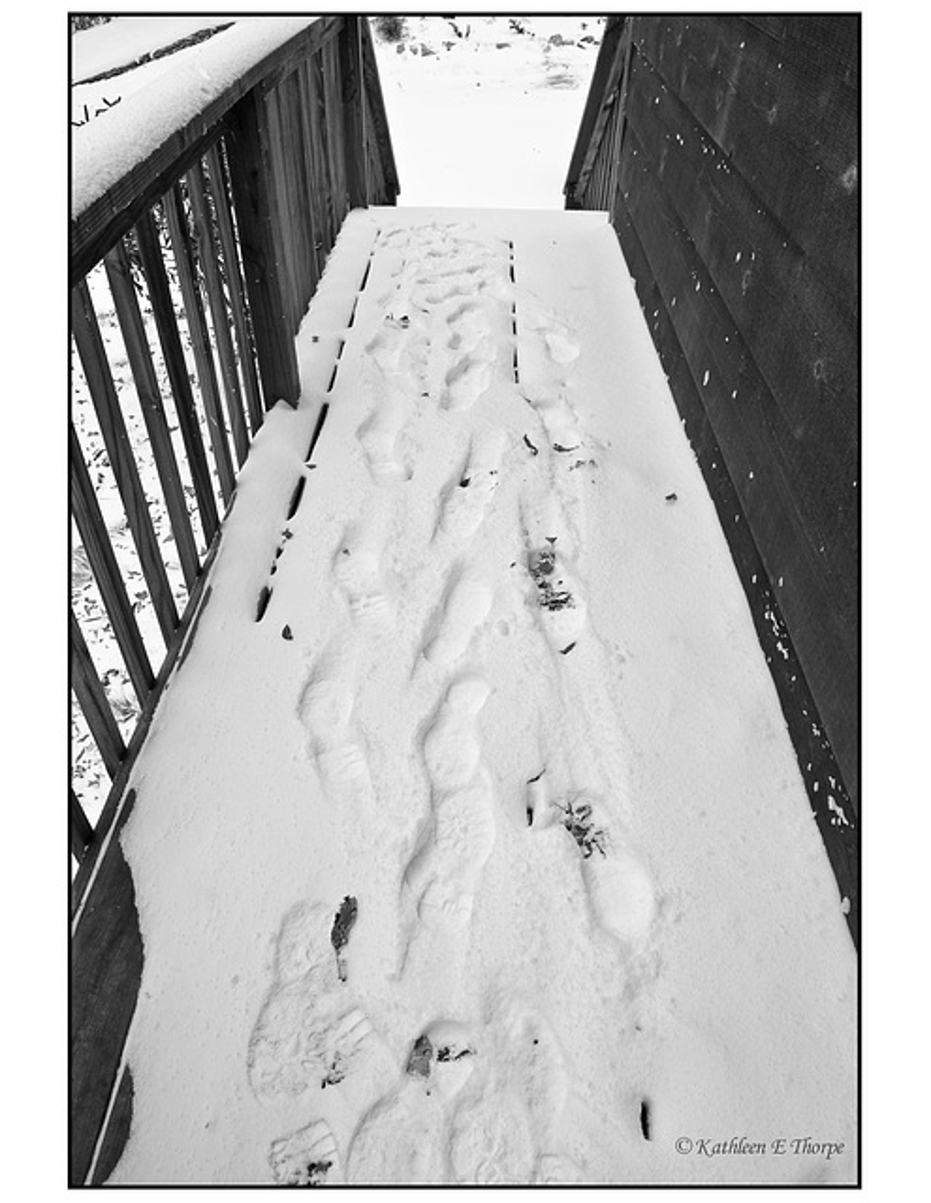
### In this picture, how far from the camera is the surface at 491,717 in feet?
6.6 ft

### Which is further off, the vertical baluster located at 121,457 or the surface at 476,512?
The surface at 476,512

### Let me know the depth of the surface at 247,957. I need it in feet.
5.6 ft

